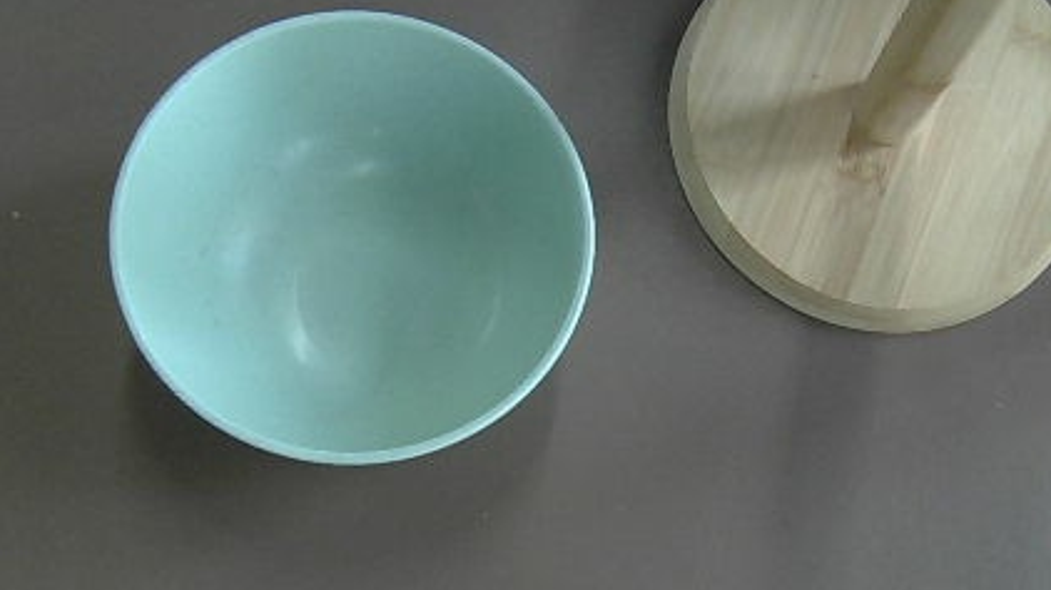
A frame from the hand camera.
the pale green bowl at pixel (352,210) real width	13 centimetres
